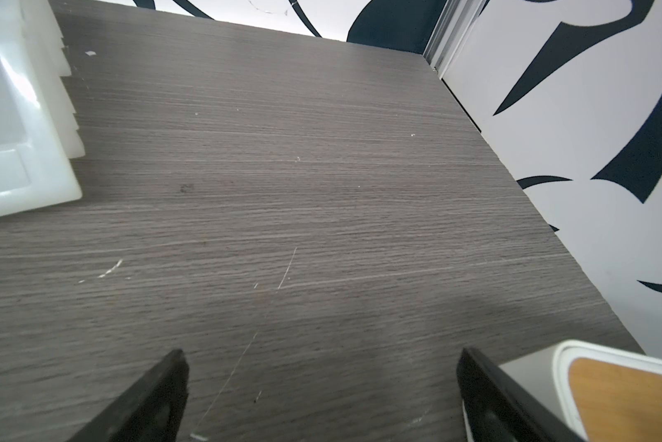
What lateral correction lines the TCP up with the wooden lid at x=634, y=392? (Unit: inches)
4.7 right
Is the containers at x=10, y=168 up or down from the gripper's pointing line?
up
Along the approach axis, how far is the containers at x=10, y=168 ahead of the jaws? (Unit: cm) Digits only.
5.9
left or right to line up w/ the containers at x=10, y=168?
left
